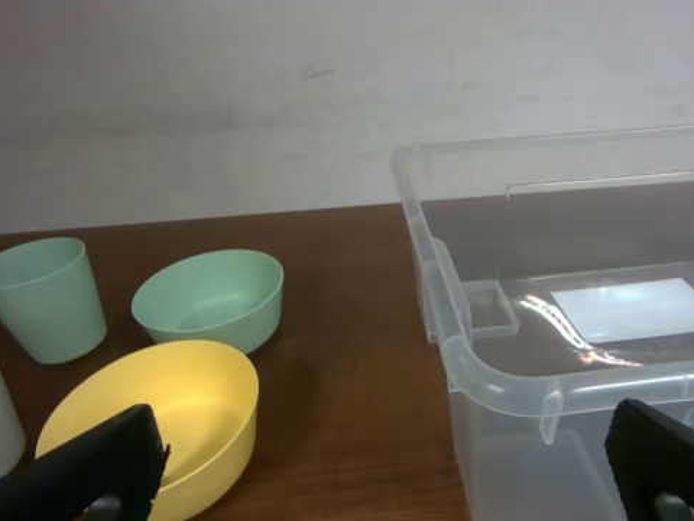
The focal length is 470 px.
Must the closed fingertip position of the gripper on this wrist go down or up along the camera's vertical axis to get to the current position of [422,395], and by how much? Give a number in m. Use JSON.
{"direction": "down", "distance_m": 0.060}

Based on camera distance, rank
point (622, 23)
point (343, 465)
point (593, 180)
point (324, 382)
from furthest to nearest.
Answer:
point (622, 23)
point (593, 180)
point (324, 382)
point (343, 465)

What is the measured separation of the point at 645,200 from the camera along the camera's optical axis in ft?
1.271

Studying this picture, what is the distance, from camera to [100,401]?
0.994ft

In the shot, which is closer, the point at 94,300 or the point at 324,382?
the point at 324,382

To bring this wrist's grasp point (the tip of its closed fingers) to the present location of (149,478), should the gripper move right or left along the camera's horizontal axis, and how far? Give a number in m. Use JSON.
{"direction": "left", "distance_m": 0.046}

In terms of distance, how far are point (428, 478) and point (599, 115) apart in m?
0.505

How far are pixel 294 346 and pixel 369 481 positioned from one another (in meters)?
0.140

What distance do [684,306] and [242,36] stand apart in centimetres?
52.1

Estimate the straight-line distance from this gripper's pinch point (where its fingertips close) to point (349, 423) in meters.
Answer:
0.228

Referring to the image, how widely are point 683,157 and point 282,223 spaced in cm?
43.1

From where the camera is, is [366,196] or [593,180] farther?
[366,196]

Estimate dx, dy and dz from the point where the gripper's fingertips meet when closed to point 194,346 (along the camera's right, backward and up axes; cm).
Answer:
(-10.8, -22.5, -2.3)

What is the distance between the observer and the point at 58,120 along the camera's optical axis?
23.26 inches

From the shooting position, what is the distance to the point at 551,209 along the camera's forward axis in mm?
393

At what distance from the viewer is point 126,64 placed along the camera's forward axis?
55.6 cm

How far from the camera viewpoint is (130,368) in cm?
31.7

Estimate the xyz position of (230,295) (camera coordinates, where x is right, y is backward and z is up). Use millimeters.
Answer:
(-105, -441, -33)

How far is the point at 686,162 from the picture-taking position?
1.212ft

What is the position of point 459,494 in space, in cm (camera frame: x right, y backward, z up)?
(6.3, -25.7, -13.1)

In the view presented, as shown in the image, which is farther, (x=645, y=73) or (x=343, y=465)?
(x=645, y=73)

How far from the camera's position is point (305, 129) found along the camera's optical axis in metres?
0.581

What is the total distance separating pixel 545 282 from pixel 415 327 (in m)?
0.135

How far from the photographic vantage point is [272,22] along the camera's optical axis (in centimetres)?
52.7

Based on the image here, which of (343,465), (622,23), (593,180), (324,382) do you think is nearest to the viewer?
(343,465)

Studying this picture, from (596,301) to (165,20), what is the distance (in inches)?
20.90

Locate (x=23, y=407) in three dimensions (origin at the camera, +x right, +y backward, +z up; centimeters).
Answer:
(-23.3, -36.1, -10.7)
